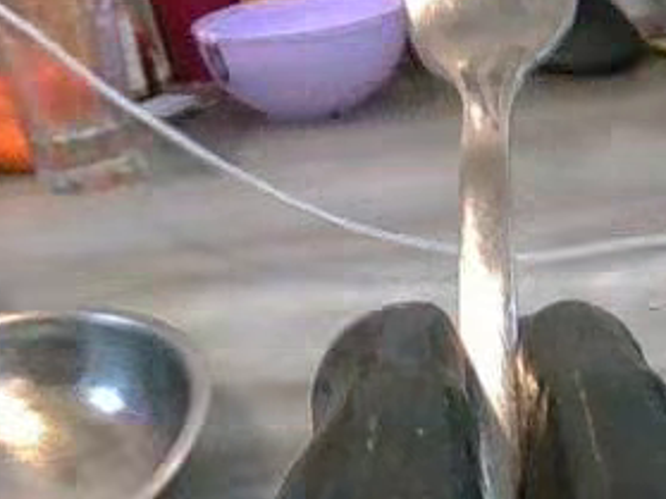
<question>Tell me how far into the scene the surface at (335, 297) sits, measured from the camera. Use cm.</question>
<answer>39.0 centimetres.</answer>
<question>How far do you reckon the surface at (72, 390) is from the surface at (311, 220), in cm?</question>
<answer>18.3 centimetres.</answer>
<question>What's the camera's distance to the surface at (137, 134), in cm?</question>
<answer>57.5 centimetres.</answer>
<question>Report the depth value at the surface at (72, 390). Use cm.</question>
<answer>31.6 centimetres.</answer>
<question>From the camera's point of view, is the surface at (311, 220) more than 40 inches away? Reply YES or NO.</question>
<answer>NO.</answer>
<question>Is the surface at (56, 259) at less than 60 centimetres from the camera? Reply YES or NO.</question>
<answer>YES.</answer>
